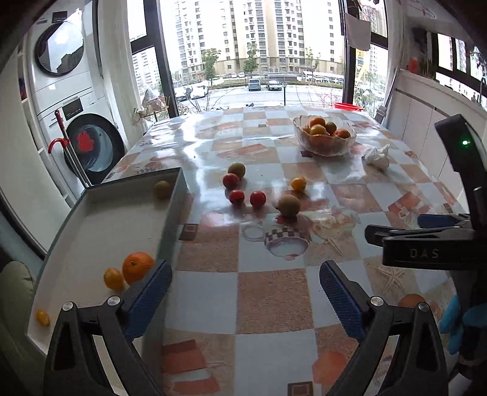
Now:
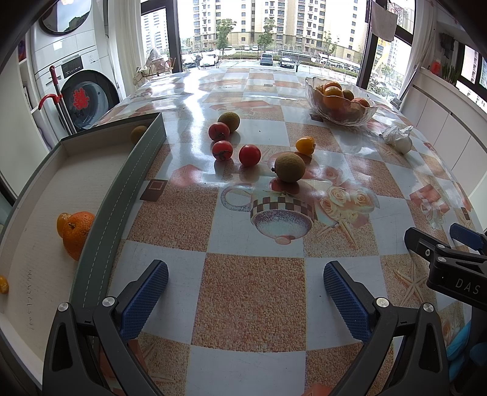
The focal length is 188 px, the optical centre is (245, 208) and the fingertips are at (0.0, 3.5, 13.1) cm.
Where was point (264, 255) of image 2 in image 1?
[278, 269]
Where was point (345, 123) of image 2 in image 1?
[330, 155]
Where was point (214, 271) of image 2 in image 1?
[245, 284]
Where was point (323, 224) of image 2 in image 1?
[316, 243]
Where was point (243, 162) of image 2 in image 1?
[253, 205]
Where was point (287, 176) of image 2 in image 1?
[288, 212]
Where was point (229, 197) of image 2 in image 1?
[247, 232]
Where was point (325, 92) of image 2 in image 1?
[311, 131]
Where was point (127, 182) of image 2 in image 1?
[169, 228]
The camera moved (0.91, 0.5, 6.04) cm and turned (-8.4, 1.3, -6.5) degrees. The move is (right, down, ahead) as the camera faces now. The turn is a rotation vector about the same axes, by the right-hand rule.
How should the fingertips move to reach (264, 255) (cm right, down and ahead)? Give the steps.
Same point in image 1: (278, 269)
Lens distortion: too large to triangulate
Estimated depth ~ 12.1 cm
Right of the camera = (x - centre x) * depth / focal length = (264 - 245) * 12.1 / 188 = 1.2 cm
Down from the camera = (y - centre y) * depth / focal length = (255 - 208) * 12.1 / 188 = 3.0 cm
Offset = (right, down, depth) - fingertips = (1.2, 3.0, 12.1) - (0.0, 3.5, 13.1) = (1.2, -0.5, -1.0) cm
Between the fingers? yes
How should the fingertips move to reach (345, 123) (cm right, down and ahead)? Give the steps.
Same point in image 1: (330, 155)
Lens distortion: too large to triangulate
Estimated depth ~ 23.2 cm
Right of the camera ~ 15.0 cm
Down from the camera ~ -12.7 cm
Offset = (right, down, depth) - fingertips = (15.0, -12.7, 23.2) - (0.0, 3.5, 13.1) = (15.0, -16.2, 10.1) cm
Between the fingers? no
